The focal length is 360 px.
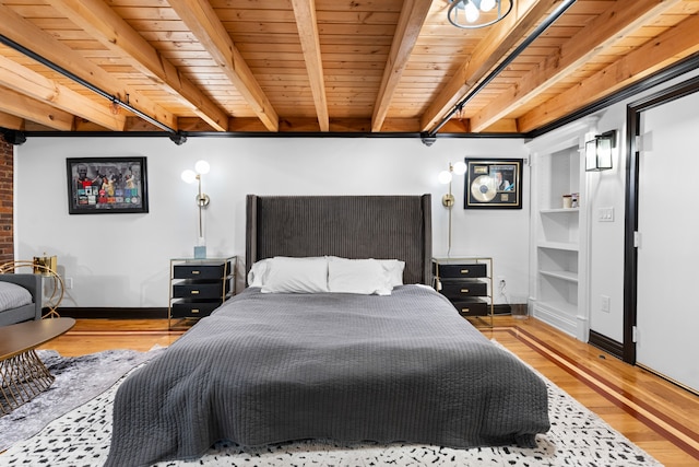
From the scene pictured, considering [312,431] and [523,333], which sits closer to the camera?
[312,431]

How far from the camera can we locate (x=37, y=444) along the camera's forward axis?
190cm

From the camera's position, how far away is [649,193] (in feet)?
9.34

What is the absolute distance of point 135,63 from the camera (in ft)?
7.77

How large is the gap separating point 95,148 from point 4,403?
298 cm

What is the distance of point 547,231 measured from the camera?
4359 mm

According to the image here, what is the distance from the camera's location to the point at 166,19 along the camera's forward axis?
2.19 m

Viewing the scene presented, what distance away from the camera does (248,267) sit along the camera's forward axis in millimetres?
3826

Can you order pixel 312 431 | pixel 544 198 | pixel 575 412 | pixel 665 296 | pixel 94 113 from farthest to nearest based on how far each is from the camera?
1. pixel 544 198
2. pixel 94 113
3. pixel 665 296
4. pixel 575 412
5. pixel 312 431

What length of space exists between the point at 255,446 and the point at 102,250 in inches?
144

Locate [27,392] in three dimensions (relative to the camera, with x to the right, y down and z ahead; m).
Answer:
(-2.20, 1.08, 2.46)

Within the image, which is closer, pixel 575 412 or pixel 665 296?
pixel 575 412

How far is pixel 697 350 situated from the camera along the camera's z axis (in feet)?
8.05

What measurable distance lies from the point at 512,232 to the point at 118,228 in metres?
4.82

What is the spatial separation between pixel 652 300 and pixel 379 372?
246 centimetres

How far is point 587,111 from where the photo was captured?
11.5 ft

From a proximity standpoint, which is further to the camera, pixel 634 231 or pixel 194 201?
pixel 194 201

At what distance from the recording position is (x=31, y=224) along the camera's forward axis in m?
4.26

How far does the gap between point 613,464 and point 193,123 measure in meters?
4.70

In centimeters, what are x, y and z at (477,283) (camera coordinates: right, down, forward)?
(144, 56, 403)

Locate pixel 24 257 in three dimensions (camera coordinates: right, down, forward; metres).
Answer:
(-3.87, 0.29, 4.27)

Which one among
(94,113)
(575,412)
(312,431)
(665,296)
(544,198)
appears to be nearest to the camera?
(312,431)

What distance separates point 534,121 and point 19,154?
6011mm
